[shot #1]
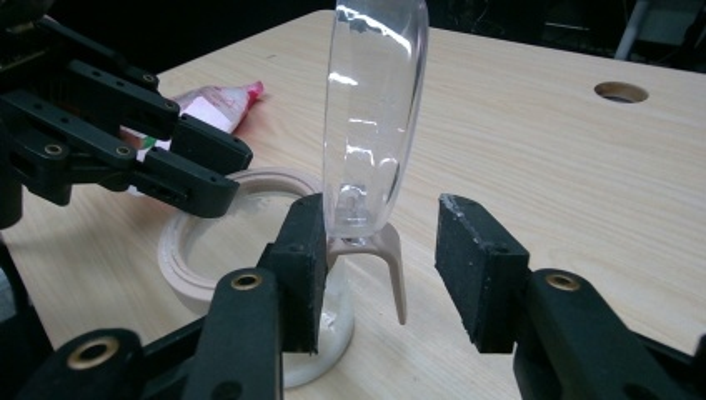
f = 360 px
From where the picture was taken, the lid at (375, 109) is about 8.6cm away.
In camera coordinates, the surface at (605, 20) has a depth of 161.8cm.
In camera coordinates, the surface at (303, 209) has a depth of 9.2cm.
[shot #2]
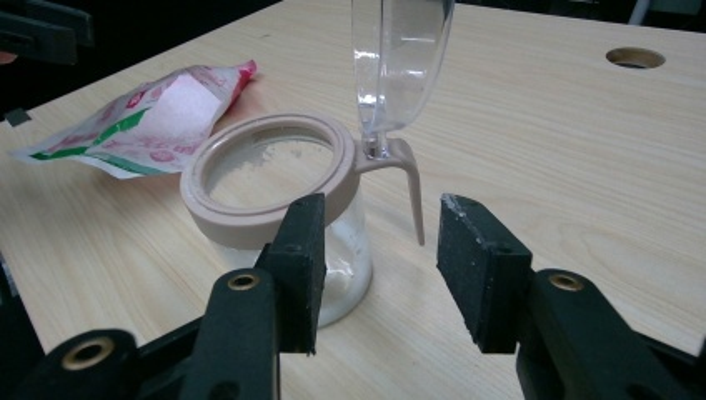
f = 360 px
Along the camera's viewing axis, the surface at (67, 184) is 32.9cm out.
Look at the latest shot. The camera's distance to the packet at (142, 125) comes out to 27.1cm.
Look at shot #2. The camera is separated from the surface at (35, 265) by 26.2cm.
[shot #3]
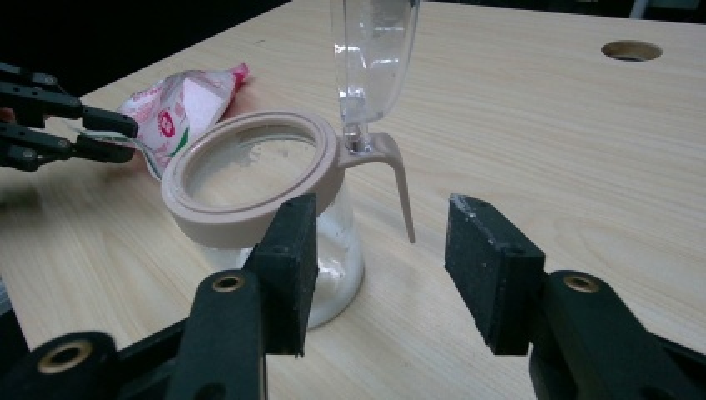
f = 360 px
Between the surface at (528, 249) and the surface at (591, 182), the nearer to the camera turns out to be the surface at (528, 249).
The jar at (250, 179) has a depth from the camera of 18.2cm.
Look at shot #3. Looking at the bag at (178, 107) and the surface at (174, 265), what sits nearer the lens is the surface at (174, 265).
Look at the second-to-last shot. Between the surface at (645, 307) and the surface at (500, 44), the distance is 33.6cm.
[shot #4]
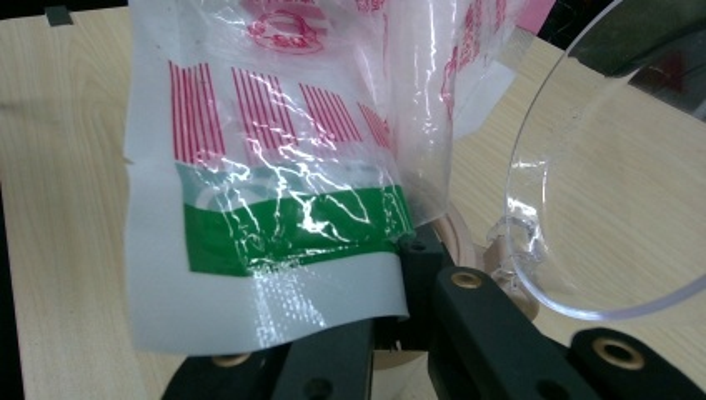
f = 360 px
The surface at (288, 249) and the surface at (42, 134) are 30.7cm apart.
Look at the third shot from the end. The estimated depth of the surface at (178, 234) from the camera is 26.6cm.
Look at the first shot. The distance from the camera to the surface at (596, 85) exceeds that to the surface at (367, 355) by 19.8cm.
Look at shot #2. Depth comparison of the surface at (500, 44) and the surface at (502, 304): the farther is the surface at (500, 44).
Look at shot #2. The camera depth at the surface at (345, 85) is 39.4cm.
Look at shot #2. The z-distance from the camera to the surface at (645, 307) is 18.7cm.
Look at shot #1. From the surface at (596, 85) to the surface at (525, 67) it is 8.4cm.
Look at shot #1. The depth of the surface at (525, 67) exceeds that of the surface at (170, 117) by 27.3cm.
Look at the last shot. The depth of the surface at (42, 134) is 27.3cm.
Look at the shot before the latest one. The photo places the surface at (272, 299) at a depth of 7.2cm.
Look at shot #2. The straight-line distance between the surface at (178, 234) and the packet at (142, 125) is 8.7cm.
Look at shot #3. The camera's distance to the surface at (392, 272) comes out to 21.5cm.
